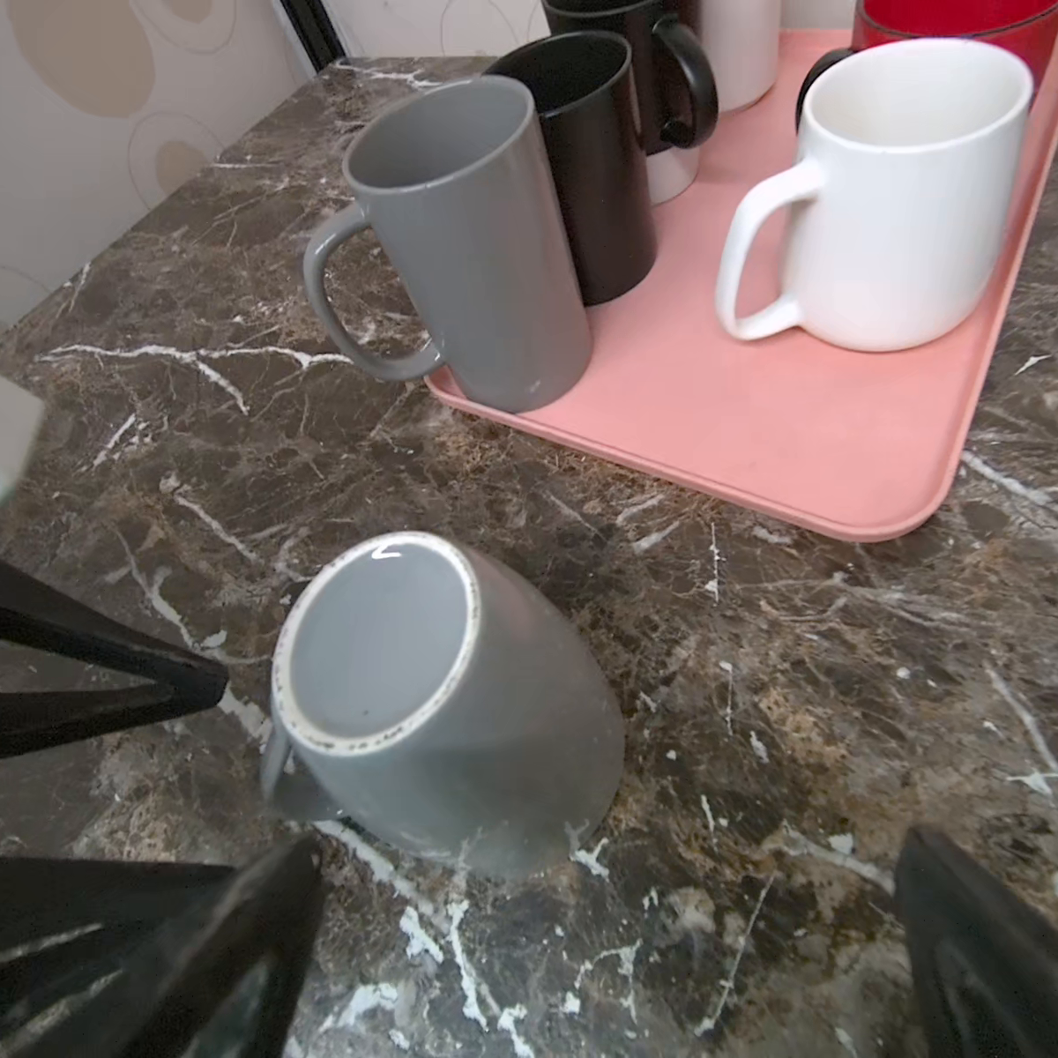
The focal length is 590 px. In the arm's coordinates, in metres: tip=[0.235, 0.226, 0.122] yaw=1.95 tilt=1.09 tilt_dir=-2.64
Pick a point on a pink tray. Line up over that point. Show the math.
Pink tray: at (770, 430)
Going straight down, the gripper lands at: (681, 911)
Error right in the image ≈ 0.056 m
Error up in the image ≈ 0.175 m
Image right, in the arm's axes = (cos(yaw), sin(yaw)) = (cos(1.95), sin(1.95)) = (-0.370, 0.929)
Image up, in the arm's axes = (-sin(yaw), cos(yaw)) = (-0.929, -0.370)
Move = error right × image right + error up × image up = 0.056 × (-0.370, 0.929) + 0.175 × (-0.929, -0.370) = (-0.183, -0.013) m
New position = tip + move = (0.235, 0.226) + (-0.183, -0.013) = (0.052, 0.213) m
Length of the move = √((-0.183)² + (-0.013)²) = 0.183 m
Lined up already (within 0.02 m)? 0.183 ≥ 0.02, so no
